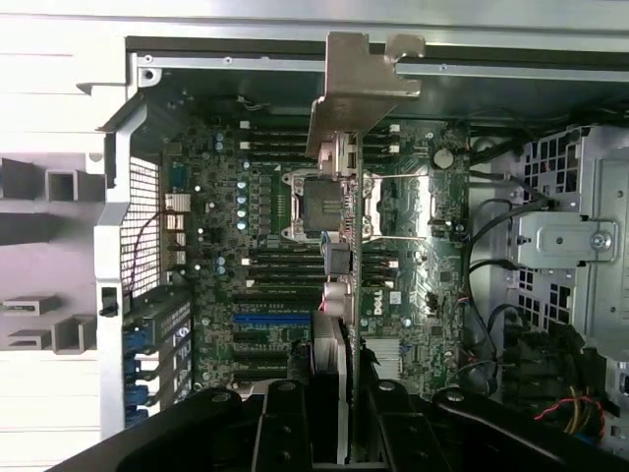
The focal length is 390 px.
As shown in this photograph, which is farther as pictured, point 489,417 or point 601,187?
point 601,187

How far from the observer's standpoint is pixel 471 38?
0.406 m

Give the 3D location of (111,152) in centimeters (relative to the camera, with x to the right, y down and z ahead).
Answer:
(-13.5, -5.9, 25.7)

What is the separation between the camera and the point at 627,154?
0.314 meters

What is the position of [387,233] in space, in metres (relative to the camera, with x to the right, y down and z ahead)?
(0.076, -0.007, 0.399)

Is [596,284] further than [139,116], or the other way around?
[596,284]

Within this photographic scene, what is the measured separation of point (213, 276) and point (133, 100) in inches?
7.78

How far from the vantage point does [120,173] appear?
258 millimetres

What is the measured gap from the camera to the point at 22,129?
15.87 inches

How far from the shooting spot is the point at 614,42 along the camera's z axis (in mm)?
412

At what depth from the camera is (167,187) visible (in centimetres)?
37.5

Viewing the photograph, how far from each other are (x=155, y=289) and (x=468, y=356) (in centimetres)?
32.1

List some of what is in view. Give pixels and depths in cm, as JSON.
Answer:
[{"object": "gpu", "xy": [355, 98], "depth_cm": 10.1}, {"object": "motherboard", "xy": [265, 246], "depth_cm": 39.7}]

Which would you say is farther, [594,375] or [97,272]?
[594,375]

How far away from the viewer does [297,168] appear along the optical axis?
15.48 inches

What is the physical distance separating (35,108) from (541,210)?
0.510 meters

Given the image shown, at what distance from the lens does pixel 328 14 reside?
402mm

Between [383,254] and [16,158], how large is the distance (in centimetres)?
39.7
